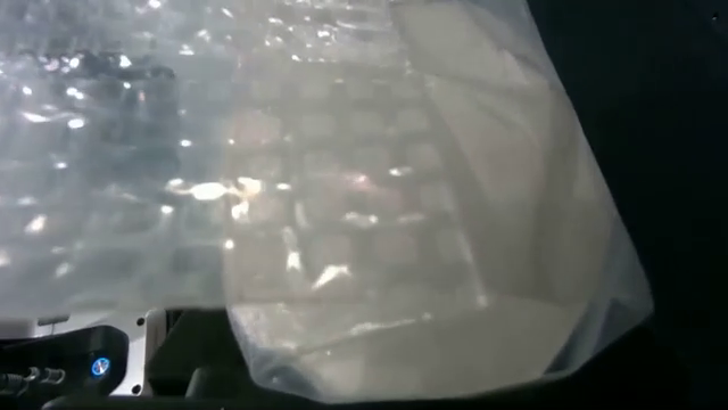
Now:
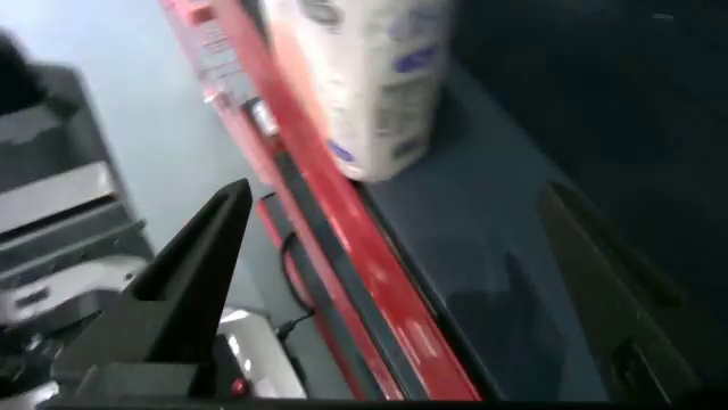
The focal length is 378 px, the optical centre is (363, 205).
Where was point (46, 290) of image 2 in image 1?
[66, 310]
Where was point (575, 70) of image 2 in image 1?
out of view
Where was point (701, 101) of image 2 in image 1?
out of view
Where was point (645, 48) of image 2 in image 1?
out of view
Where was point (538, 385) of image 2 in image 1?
out of view
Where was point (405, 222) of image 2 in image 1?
out of view
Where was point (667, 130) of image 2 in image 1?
out of view
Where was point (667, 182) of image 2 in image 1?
out of view
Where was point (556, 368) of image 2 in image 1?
out of view
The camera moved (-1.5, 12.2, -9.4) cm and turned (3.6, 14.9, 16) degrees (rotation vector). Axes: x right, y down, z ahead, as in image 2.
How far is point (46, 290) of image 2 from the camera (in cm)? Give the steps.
In image 1: (66, 310)
Lens distortion: small
With the camera's turn undone = (66, 310) rotated by (-3.6, -14.9, -16) degrees = (-88, 492)
Parallax in y = 492 - 290 = 202 px
Pixels from centre = 492 - 205 = 287 px
Depth = (focal length * move down - pixels from centre * move ahead) / parallax = (378 * 12.2 - 287 * (-9.4)) / 202 = (4611.6 - (-2697.8)) / 202 = 7309.4 / 202 = 36.2 cm
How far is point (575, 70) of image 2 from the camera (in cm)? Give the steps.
In image 1: out of view, so can't triangulate
Depth: about 33.5 cm
